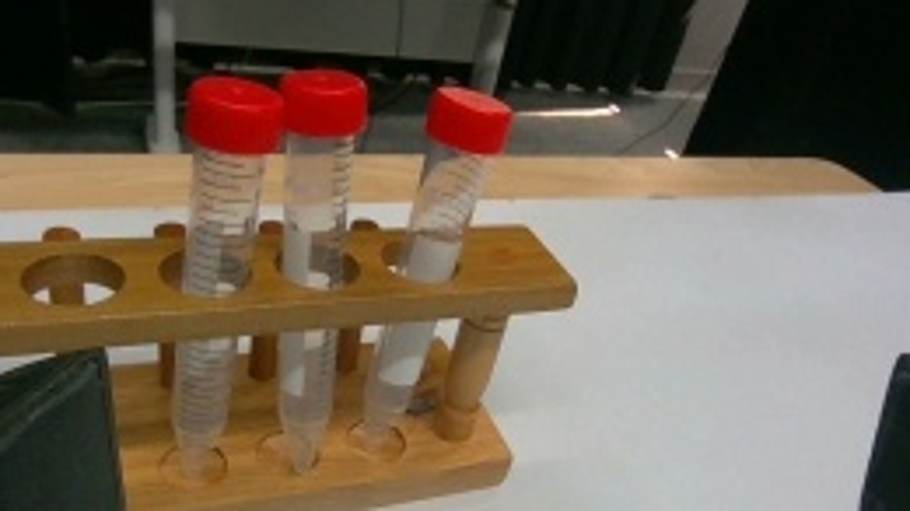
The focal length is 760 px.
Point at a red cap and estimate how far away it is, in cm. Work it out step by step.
Pixel: (232, 103)
Endpoints: (187, 115), (281, 115)
Size in pixels = 281 − 187 = 94 px
True size ≈ 2.0 cm
Depth = focal length × true size / size in pixels = 760 × 2.0 / 94 = 16.2 cm
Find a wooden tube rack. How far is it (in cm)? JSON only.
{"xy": [1, 288], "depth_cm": 17.2}
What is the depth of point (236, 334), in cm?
18.7
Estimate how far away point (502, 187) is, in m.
0.507
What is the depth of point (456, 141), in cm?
18.9
